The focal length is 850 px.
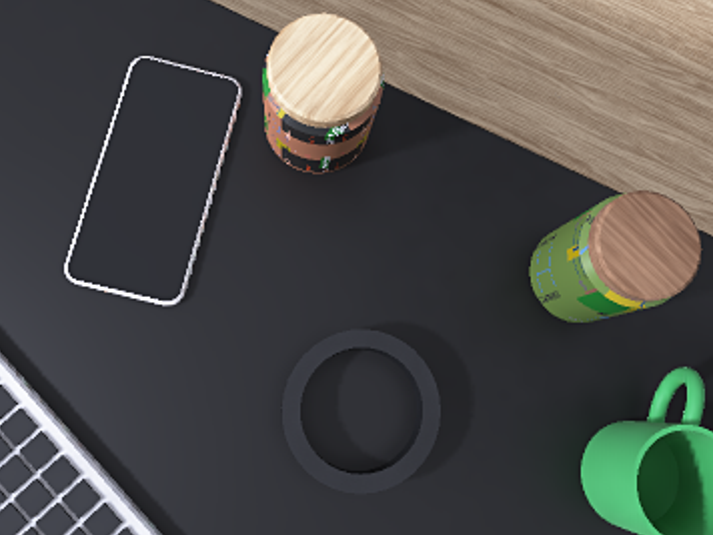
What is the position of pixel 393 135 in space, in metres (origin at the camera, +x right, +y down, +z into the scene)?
(0.026, -0.093, 0.585)

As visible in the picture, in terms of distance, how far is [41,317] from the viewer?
54.7 cm

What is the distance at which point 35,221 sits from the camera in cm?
55.5

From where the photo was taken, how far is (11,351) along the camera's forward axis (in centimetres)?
54.2

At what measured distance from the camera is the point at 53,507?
51.5 centimetres

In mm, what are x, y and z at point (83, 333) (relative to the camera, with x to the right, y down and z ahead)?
(-173, 41, 547)

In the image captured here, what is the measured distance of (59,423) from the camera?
527mm

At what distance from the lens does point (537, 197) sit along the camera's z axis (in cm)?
58.8

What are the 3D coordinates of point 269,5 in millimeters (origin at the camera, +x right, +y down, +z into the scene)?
(-129, -389, 1233)

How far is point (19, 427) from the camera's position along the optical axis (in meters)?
0.520

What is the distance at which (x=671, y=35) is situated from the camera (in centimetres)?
128.4

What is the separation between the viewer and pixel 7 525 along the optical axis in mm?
511
